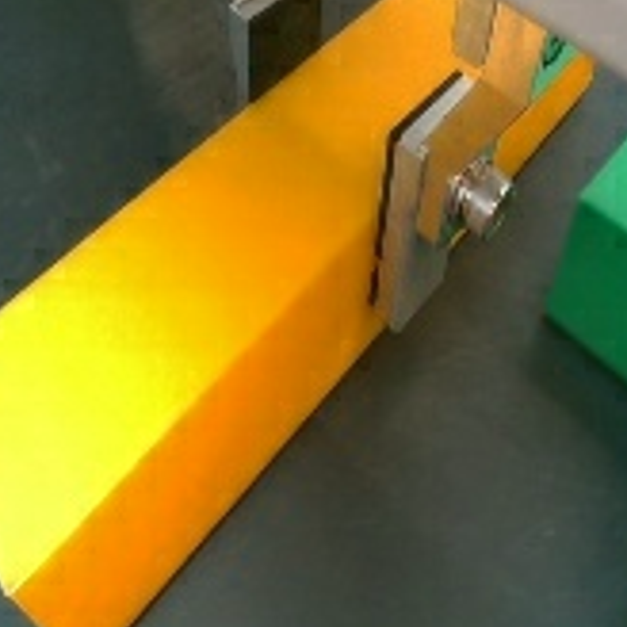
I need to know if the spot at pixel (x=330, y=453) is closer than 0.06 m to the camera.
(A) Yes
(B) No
(B) No
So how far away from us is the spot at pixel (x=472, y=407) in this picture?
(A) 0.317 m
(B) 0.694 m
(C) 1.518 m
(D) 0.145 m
(D) 0.145 m
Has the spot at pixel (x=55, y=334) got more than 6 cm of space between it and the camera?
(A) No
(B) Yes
(B) Yes
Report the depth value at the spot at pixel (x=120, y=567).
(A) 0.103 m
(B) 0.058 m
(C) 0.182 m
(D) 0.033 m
(A) 0.103 m
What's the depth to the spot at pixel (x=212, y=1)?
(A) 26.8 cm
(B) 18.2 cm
(B) 18.2 cm
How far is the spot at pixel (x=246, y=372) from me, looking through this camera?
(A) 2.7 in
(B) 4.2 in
(B) 4.2 in
